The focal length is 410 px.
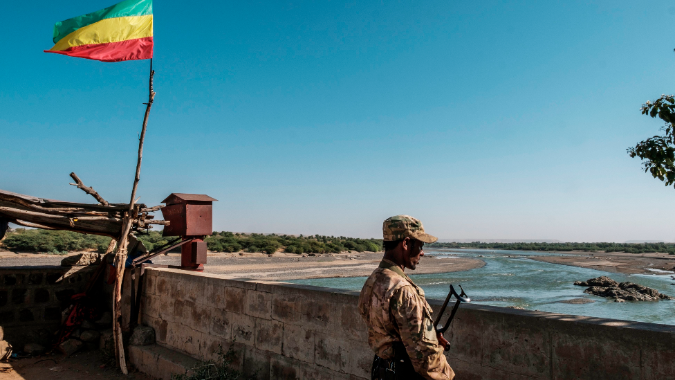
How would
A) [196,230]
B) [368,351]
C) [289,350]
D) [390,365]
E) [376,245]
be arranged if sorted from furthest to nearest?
[376,245], [196,230], [289,350], [368,351], [390,365]

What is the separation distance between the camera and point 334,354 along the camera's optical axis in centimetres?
427

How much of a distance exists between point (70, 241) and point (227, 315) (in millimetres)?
34624

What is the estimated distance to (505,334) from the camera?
3143mm

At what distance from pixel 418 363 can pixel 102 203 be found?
7.08 meters

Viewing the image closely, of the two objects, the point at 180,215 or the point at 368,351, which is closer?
the point at 368,351

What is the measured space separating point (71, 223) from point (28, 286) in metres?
2.02

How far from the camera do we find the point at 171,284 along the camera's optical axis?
6785 mm

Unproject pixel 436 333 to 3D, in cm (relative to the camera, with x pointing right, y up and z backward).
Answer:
(58, -84, -238)

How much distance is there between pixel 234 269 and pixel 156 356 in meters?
24.6

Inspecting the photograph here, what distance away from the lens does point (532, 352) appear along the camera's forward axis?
3002mm

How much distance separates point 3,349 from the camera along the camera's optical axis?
696 cm

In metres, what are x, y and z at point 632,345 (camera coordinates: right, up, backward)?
(1.88, -0.99, -2.60)

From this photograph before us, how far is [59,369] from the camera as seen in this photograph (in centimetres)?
673

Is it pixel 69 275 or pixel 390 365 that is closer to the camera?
pixel 390 365

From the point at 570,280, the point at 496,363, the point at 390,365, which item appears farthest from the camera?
the point at 570,280

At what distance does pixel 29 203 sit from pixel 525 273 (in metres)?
36.2

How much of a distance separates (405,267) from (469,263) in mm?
49253

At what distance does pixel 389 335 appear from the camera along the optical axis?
2.42 m

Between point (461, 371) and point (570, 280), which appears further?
point (570, 280)

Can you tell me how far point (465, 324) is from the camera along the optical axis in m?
3.38

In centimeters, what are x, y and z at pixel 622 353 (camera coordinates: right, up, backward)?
(184, -105, -263)

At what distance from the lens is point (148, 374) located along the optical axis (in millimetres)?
6434
